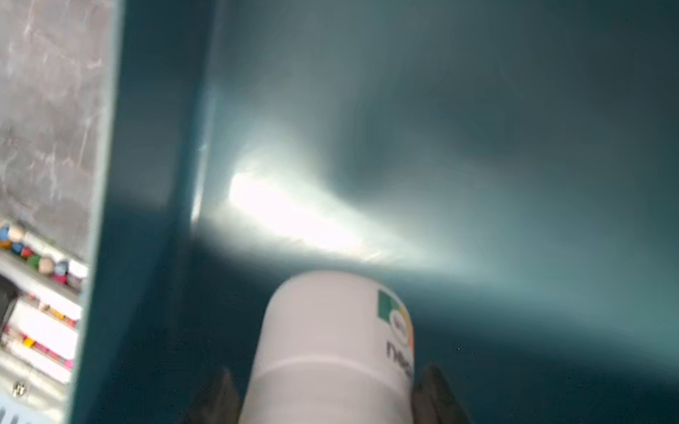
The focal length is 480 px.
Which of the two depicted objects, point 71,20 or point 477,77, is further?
point 71,20

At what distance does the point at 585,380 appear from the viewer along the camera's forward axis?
0.565ft

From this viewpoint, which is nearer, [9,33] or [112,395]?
[112,395]

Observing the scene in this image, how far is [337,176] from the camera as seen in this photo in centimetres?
14.9

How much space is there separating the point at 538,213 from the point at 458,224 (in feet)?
0.079

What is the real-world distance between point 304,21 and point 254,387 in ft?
0.290

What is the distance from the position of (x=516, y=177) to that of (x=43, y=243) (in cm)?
31.8

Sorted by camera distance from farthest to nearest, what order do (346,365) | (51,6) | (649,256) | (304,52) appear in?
(51,6) > (649,256) > (304,52) > (346,365)

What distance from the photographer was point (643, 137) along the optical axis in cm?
14.2

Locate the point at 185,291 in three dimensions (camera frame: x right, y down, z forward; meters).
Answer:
(-0.052, 0.023, 0.164)

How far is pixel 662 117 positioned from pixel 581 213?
0.110 feet

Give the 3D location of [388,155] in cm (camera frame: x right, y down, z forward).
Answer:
(1.5, -1.7, 14.6)

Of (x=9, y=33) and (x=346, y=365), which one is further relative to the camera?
(x=9, y=33)

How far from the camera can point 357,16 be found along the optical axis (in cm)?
12.9

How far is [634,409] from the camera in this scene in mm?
175

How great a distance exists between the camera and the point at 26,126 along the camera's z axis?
300 mm

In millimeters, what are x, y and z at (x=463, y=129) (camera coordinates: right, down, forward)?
(37, -24, 143)

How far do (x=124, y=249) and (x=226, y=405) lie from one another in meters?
0.048

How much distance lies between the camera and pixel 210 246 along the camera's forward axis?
0.522ft

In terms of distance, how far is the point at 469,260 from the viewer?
159 millimetres

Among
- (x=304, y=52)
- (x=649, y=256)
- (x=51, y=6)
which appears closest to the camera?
(x=304, y=52)

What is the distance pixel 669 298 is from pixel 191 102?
0.511ft

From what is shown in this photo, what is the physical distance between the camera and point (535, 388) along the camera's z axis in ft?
0.571
